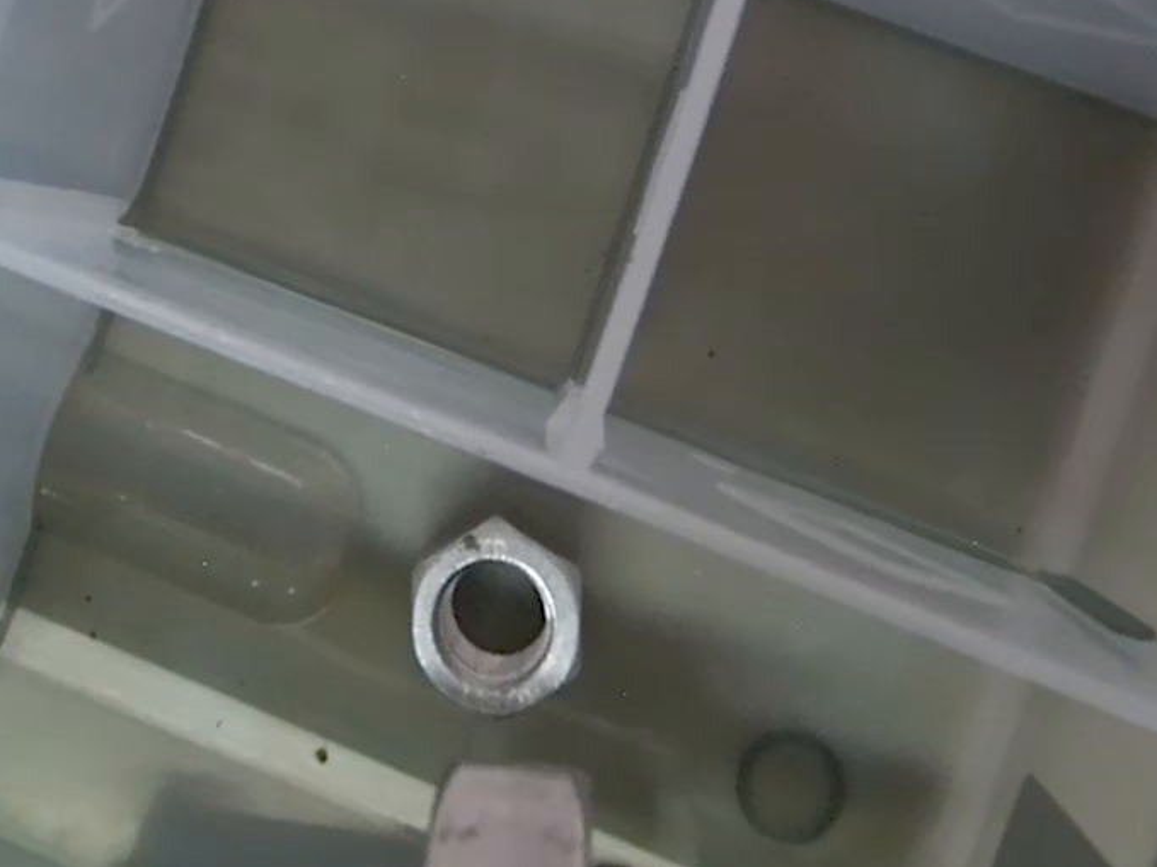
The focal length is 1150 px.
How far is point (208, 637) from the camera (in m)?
0.177
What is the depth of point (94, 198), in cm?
16.2
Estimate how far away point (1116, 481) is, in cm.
16.2
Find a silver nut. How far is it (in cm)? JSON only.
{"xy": [493, 598], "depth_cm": 17.0}
